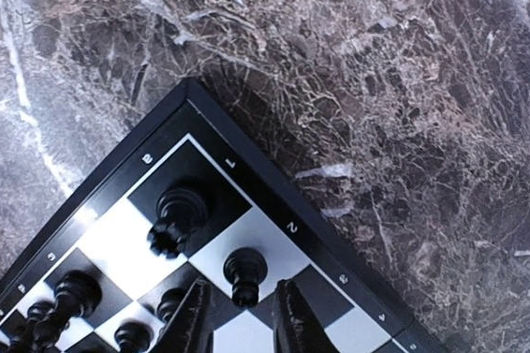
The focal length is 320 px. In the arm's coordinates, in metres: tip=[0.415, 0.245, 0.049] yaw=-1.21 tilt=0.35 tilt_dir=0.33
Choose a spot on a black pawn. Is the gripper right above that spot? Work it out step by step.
Black pawn: at (244, 273)
Spot straight below the gripper: (243, 294)
Gap right in the picture ~ 0.000 m
Gap up in the picture ~ 0.004 m
Picture right, in the arm's axes = (cos(yaw), sin(yaw)) = (cos(-1.21), sin(-1.21)) = (0.353, -0.936)
Picture up, in the arm's axes = (-sin(yaw), cos(yaw)) = (0.936, 0.353)
Move = gap right * picture right + gap up * picture up = 0.000 * (0.353, -0.936) + 0.004 * (0.936, 0.353) = (0.004, 0.001) m
New position = tip + move = (0.415, 0.245) + (0.004, 0.001) = (0.419, 0.246) m
Length of the move = sqrt(0.004**2 + 0.001**2) = 0.004 m
Lined up (within 0.02 m)? 0.004 < 0.02, so yes
